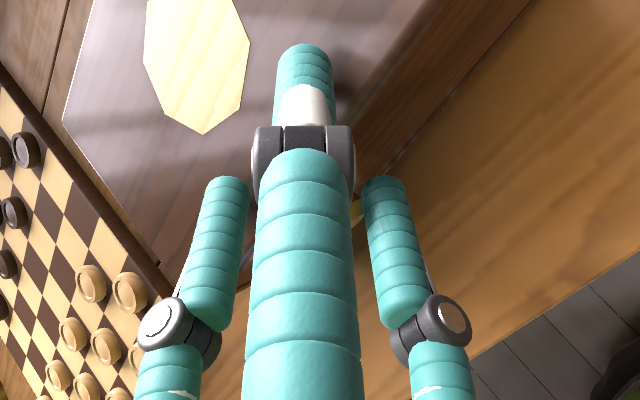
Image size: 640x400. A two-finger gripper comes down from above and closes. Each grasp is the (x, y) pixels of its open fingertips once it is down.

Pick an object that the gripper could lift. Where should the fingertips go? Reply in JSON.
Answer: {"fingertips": [[119, 258], [146, 323]]}

